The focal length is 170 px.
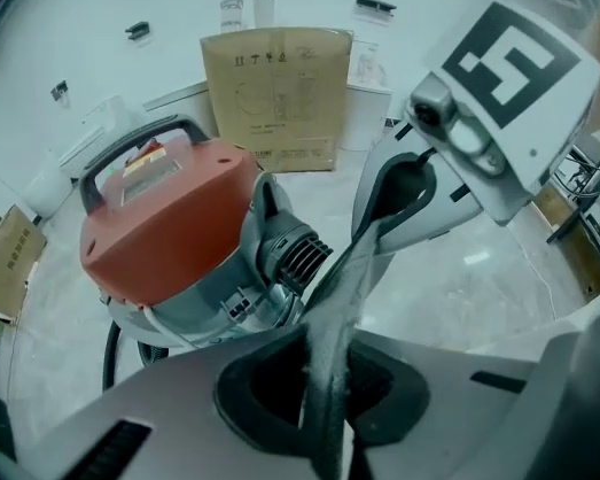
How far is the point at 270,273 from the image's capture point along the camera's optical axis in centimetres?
13.5

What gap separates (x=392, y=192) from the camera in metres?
0.137

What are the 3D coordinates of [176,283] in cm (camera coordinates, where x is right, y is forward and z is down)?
(-9.5, 11.7, 3.3)

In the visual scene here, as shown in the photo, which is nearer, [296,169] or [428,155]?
[428,155]

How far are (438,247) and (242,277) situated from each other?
74.8cm

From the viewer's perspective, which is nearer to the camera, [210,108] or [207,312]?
[207,312]

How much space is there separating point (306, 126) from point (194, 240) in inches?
30.66

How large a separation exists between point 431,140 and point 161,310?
24.2 centimetres

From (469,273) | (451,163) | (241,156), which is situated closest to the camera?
(451,163)

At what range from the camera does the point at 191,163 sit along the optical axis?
5.42 inches

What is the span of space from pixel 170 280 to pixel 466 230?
3.436 ft

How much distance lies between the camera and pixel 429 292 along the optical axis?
1.581ft

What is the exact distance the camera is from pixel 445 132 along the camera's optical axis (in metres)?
0.074

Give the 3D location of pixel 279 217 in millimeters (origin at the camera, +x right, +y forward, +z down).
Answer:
(-17, 144, -19)

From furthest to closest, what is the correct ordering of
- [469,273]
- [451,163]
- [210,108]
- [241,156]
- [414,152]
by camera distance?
[210,108] > [469,273] > [241,156] > [414,152] > [451,163]

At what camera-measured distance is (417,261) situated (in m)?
0.553

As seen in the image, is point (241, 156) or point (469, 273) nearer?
point (241, 156)

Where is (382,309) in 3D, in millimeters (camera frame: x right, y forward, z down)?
(246, 466, 210)

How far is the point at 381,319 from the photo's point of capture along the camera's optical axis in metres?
0.448

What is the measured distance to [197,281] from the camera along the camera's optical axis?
0.131 meters

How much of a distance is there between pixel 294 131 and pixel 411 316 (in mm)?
858

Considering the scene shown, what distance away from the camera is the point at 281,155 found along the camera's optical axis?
805 mm
